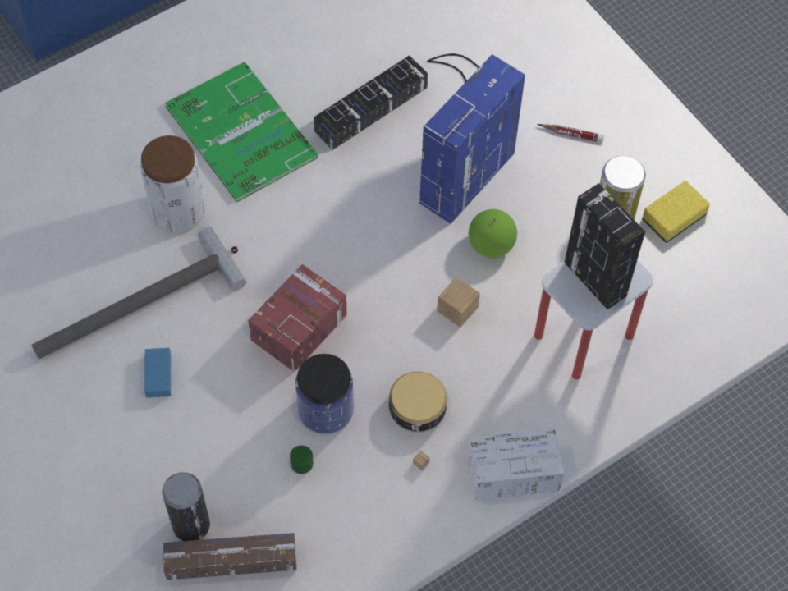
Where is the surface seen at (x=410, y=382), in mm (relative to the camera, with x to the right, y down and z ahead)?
(23, 126, 2295)

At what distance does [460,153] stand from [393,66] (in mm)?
322

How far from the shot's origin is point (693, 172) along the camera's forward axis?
252.4 cm

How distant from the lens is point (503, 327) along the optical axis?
238.1cm

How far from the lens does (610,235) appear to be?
2.074 meters

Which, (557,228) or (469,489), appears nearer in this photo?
(469,489)

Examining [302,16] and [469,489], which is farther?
[302,16]

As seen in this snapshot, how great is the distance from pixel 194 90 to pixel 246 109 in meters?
0.094

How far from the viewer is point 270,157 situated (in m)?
2.516

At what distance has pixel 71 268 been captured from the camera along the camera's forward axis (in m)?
2.422

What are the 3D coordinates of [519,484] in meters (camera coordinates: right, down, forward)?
(0.177, 0.266, 2.212)

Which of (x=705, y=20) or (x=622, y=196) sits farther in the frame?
(x=705, y=20)

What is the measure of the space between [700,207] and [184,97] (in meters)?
0.851

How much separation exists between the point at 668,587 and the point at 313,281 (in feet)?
3.464

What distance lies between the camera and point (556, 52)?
2640mm

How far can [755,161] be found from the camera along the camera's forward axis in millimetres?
3441

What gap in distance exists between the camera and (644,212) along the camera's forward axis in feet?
8.062
